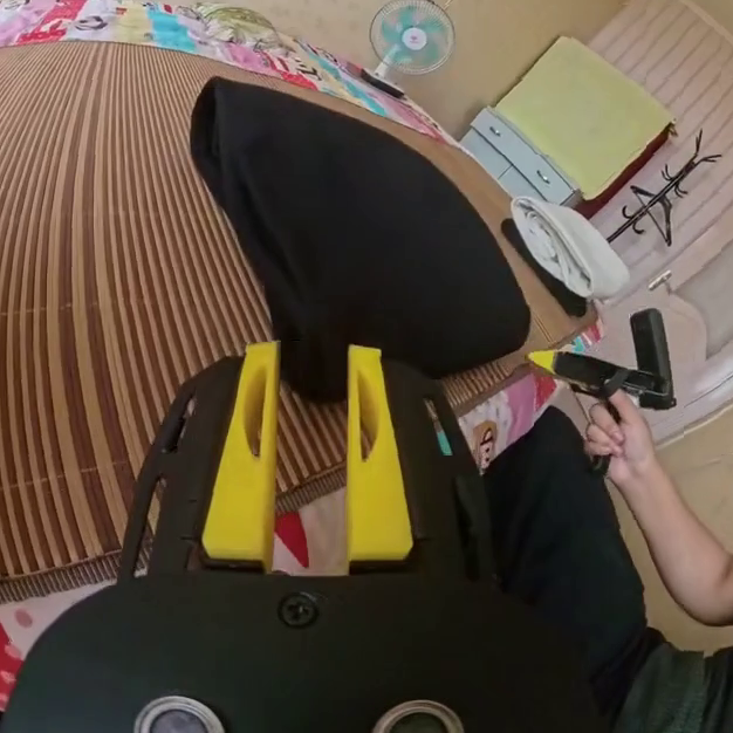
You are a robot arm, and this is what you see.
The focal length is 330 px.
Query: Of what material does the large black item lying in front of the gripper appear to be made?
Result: It appears to be made of soft fabric.
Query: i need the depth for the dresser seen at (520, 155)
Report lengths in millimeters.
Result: 1838
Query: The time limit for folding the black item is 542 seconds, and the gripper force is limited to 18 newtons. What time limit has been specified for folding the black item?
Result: 542 seconds
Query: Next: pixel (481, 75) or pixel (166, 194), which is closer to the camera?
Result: pixel (166, 194)
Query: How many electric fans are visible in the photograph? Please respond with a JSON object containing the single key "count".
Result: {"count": 1}
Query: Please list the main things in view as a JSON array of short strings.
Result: ["striped mat", "black cloth item", "electric fan", "chest of drawers", "yellow-green cloth", "folded white cloth", "black coat stand", "two grippers with yellow fingers", "person's hand and arm"]
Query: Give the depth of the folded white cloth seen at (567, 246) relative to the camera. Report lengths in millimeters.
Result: 714
